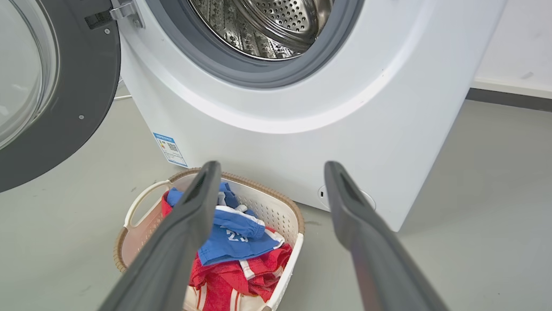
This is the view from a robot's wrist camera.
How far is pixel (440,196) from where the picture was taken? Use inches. 25.0 inches.
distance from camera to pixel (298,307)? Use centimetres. 49.0 centimetres.
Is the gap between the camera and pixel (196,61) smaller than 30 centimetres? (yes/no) No.
